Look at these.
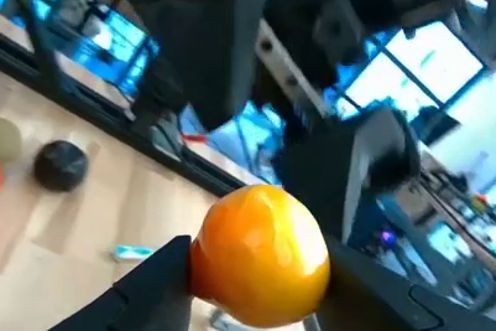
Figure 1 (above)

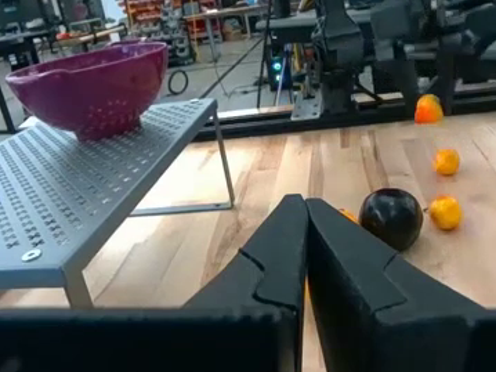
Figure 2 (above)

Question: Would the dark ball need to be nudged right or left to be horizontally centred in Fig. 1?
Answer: Right.

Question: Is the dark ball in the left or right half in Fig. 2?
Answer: Right.

